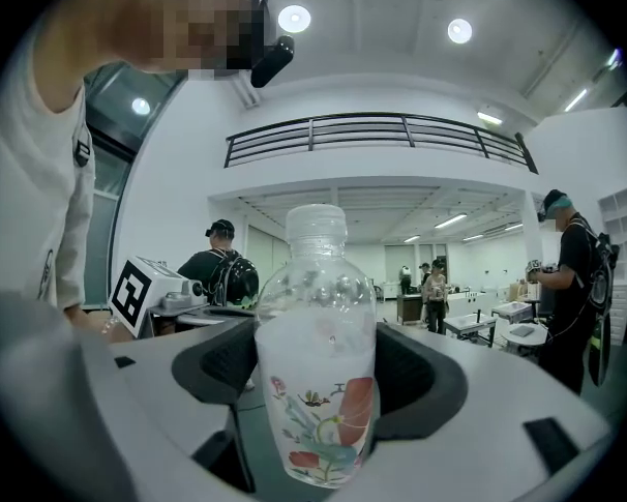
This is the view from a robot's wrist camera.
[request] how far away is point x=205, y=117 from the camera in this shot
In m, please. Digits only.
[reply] 1.87
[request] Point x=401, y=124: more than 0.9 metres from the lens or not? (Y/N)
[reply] Y.
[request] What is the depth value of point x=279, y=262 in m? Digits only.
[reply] 5.89
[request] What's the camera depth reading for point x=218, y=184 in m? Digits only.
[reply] 2.23
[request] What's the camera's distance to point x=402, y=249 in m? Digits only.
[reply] 6.41
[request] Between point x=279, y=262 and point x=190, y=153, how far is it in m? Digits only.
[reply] 4.55
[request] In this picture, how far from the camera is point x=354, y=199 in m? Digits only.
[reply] 3.03
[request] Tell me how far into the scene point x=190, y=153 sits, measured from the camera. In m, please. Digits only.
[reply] 1.81
